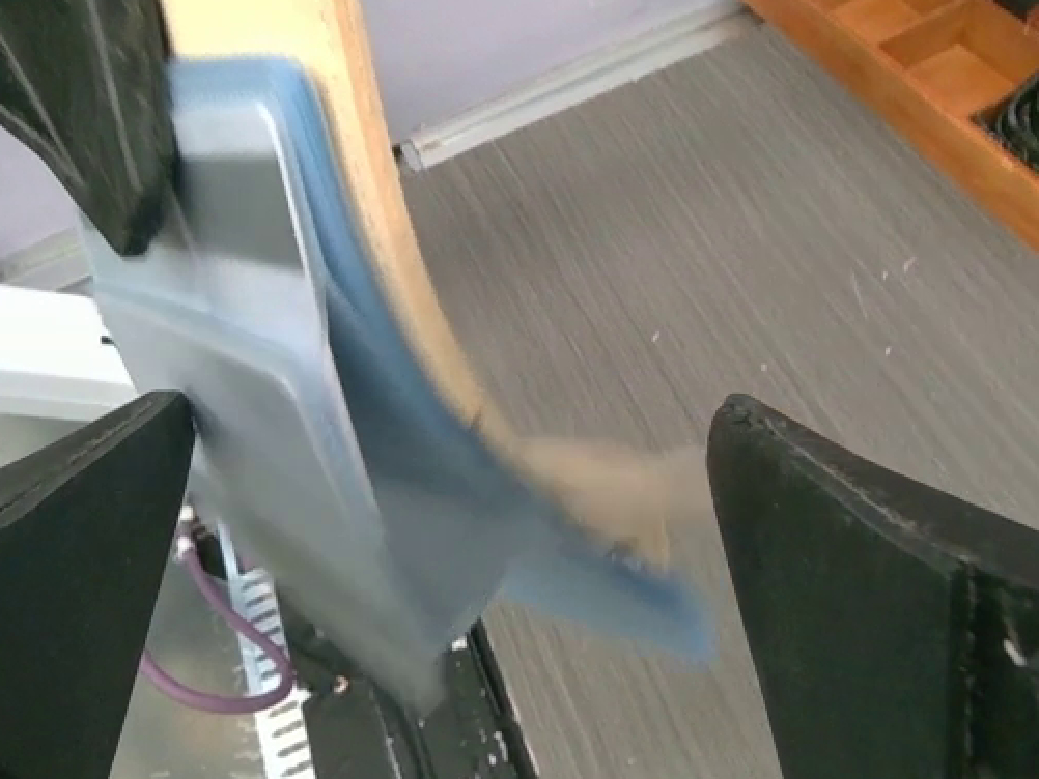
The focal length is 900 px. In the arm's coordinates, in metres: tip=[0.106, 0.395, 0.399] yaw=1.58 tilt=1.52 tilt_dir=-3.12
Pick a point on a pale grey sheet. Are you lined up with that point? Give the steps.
Pale grey sheet: pixel (243, 315)
Where the gripper would land, going straight down: (441, 411)
Offset right in the image: about -0.015 m
Offset up in the image: about -0.010 m, after correcting for the viewing angle (in raw pixels, the point is above the landing spot)
Image right, in the arm's axes = (cos(yaw), sin(yaw)) = (cos(1.58), sin(1.58)) = (-0.009, 1.000)
Image up, in the arm's axes = (-sin(yaw), cos(yaw)) = (-1.000, -0.009)
Move = offset right * image right + offset up * image up = -0.015 * (-0.009, 1.000) + (-0.010) * (-1.000, -0.009) = (0.010, -0.015) m
New position = tip + move = (0.106, 0.395) + (0.010, -0.015) = (0.116, 0.380) m
Distance to move = sqrt(0.010^2 + (-0.015)^2) = 0.018 m
Lined up (within 0.02 m)? 0.018 < 0.02, so yes
